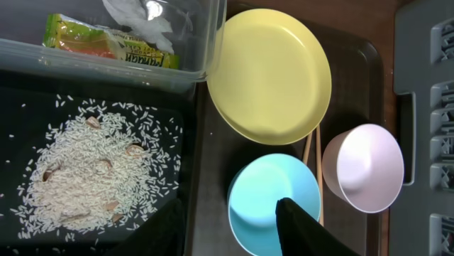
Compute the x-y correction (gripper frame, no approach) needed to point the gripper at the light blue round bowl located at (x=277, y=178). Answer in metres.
Shift 0.067 m to the right and 0.128 m down.
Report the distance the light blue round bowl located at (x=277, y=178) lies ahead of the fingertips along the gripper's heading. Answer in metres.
0.184 m ahead.
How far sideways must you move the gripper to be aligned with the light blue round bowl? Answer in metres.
0.067 m to the right, more or less.
